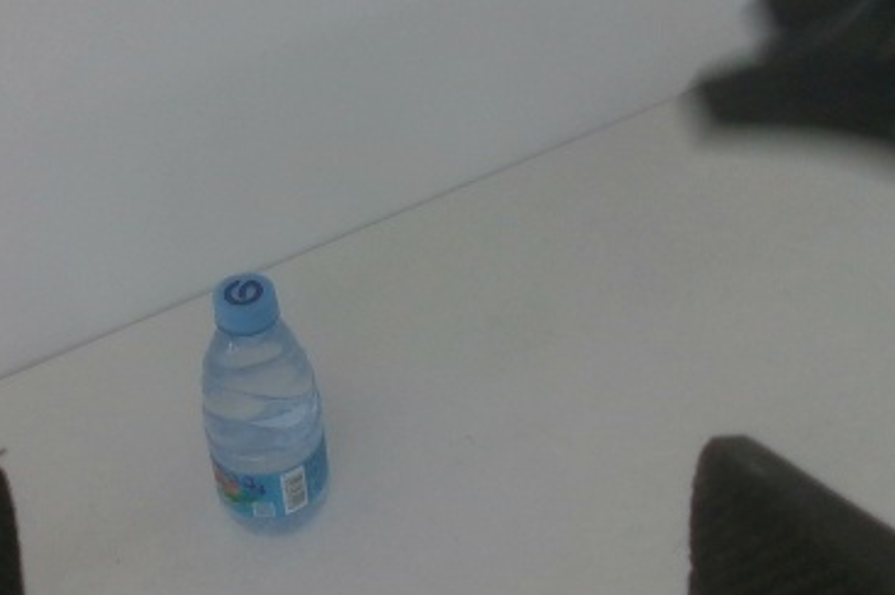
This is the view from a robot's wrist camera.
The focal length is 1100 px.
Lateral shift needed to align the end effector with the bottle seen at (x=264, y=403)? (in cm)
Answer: Roughly 3.2 centimeters to the left.
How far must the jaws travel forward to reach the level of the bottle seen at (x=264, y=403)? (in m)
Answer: Still 0.392 meters.
